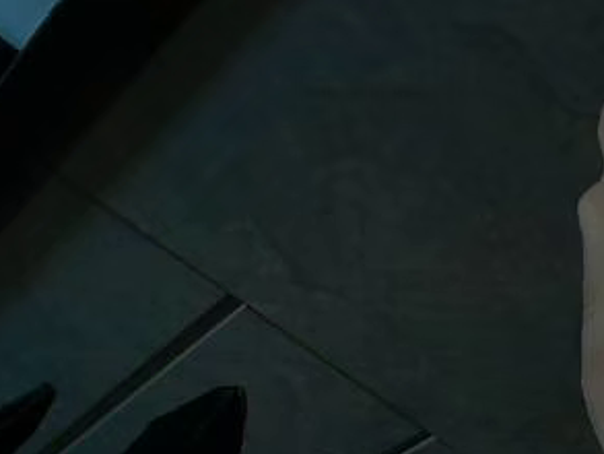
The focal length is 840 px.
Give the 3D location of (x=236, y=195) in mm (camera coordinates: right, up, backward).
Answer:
(-49, 25, -674)

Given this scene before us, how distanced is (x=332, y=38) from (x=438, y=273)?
22.2cm

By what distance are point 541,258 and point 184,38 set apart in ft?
1.08

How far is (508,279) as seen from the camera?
692 mm

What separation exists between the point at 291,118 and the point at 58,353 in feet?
1.12

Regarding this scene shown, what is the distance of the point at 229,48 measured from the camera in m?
0.60

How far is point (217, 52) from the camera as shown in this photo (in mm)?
603

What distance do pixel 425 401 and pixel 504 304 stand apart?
0.470 feet

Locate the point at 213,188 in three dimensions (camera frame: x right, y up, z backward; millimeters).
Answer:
(-67, 30, -672)

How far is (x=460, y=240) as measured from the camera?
26.49 inches

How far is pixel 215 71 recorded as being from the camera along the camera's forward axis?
0.61 meters

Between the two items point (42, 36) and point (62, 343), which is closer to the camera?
point (42, 36)

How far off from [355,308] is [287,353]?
0.09 meters

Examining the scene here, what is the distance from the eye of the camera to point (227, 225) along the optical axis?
69.2 cm

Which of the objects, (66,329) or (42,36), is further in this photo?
(66,329)

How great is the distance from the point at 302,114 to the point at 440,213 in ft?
0.45

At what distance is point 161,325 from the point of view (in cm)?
76.6

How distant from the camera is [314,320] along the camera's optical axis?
744 mm

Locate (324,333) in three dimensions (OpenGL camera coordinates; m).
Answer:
(0.023, -0.096, -0.751)

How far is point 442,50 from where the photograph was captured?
58.1 centimetres
